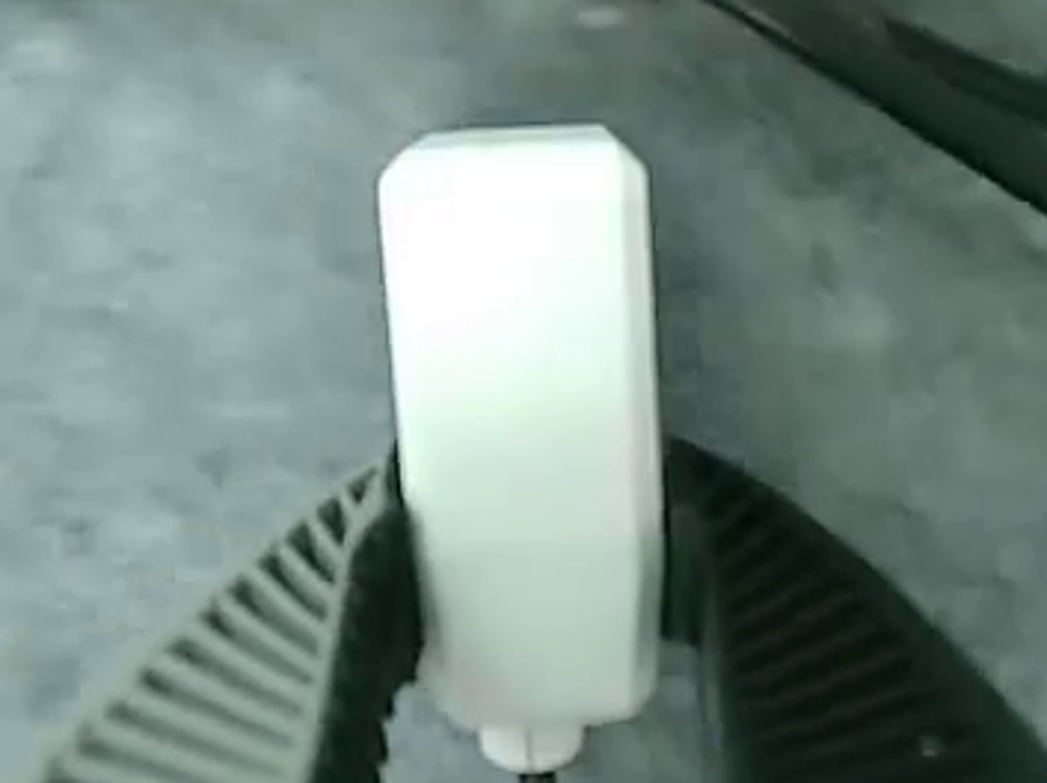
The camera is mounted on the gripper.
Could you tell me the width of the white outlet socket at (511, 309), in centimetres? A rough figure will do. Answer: 2 centimetres
